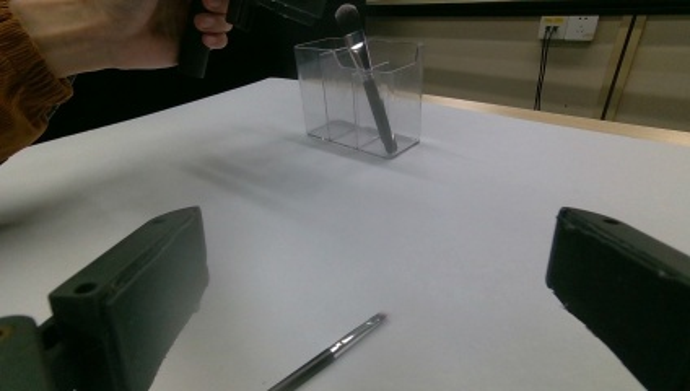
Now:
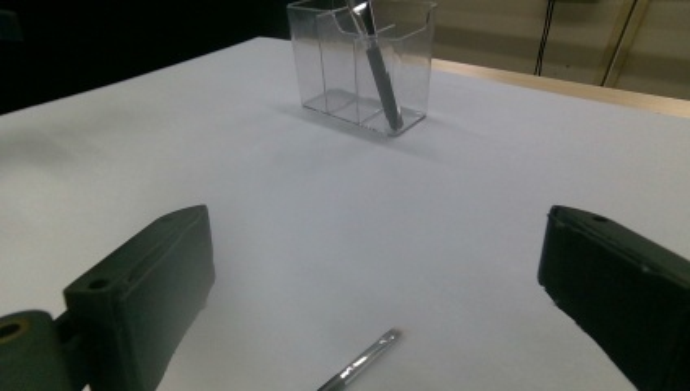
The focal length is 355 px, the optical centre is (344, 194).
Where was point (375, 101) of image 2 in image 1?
[372, 129]
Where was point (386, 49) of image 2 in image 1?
[380, 81]
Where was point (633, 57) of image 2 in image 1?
[628, 96]
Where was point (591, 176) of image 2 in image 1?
[568, 190]
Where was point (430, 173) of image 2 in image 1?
[420, 189]
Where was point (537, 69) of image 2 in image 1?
[536, 106]
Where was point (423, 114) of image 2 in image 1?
[417, 140]
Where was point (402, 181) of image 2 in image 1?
[395, 196]
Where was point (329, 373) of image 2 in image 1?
[319, 350]
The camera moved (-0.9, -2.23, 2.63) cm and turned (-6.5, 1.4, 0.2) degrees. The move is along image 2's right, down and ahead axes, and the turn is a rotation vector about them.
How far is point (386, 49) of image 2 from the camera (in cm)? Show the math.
Same point in image 1: (380, 81)
Lens distortion: small
Corrected for the turn = (380, 81) rotated by (6.5, -1.4, -0.2) degrees = (372, 35)
Shift in x = 372 - 386 = -14 px
Pixels from centre = 372 - 344 = 28 px
Depth = (focal length * move right - pixels from centre * move ahead) / shift = (355 * (-0.9) - 28 * 2.63) / (-14) = (-319.5 - 73.64) / (-14) = -393.14 / (-14) = 28.1 cm
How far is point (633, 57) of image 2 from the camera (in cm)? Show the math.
Same point in image 1: (628, 96)
Lens distortion: small
Corrected for the turn = (628, 96) rotated by (6.5, -1.4, -0.2) degrees = (624, 52)
Shift in x = 624 - 633 = -9 px, too small to triangulate
Depth by eye ~ 116.0 cm
